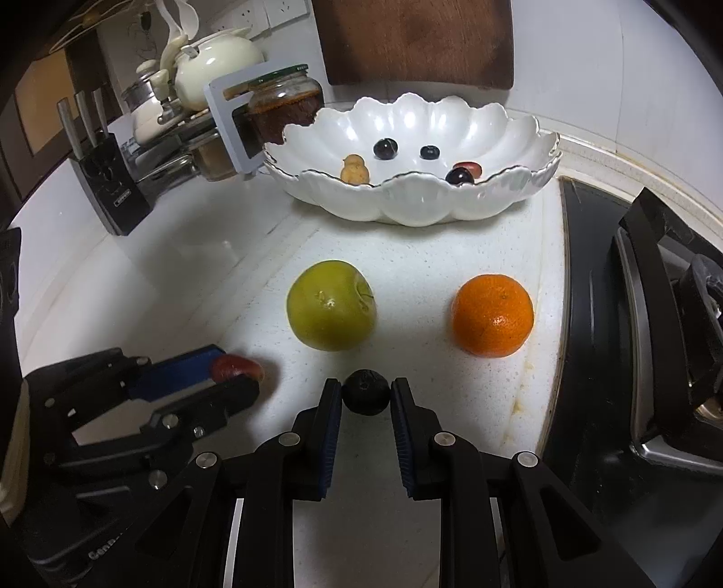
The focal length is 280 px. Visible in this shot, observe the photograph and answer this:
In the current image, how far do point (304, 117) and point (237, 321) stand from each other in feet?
0.874

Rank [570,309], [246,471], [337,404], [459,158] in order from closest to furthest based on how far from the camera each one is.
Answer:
[246,471] → [337,404] → [570,309] → [459,158]

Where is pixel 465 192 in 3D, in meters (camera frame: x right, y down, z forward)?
(0.058, -0.068, 0.144)

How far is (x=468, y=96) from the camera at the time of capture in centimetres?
27.3

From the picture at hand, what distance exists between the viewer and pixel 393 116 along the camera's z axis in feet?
1.002

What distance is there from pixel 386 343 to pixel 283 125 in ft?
0.993

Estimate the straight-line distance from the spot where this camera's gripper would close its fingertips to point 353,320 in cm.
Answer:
3.3

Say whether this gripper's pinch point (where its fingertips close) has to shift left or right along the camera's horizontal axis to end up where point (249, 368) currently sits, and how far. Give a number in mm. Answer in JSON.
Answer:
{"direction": "left", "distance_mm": 59}

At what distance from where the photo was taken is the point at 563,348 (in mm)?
133

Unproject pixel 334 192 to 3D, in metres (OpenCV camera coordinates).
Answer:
(-0.019, -0.074, 0.163)

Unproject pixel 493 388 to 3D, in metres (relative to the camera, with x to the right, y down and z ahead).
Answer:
(0.066, 0.040, 0.130)

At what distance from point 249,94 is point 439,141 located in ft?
0.918

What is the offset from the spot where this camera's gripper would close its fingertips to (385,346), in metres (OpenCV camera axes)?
(0.010, -0.016, 0.028)

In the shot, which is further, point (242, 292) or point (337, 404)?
point (242, 292)

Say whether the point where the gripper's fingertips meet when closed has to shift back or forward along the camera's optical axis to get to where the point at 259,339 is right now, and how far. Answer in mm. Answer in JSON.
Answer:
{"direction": "forward", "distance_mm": 45}

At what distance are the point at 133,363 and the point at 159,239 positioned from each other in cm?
30.4

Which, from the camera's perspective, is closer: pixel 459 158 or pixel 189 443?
pixel 189 443

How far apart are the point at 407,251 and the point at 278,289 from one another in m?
0.100

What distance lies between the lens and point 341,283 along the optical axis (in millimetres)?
133

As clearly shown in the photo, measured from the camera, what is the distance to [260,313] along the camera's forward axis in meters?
0.188

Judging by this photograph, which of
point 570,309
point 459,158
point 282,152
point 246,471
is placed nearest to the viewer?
point 246,471

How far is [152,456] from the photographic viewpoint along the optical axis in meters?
0.065

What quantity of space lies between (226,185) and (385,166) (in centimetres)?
26.0

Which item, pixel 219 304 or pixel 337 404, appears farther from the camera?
pixel 219 304

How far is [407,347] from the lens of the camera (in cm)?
15.5

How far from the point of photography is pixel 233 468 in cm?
6.8

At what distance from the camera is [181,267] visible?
25.2 cm
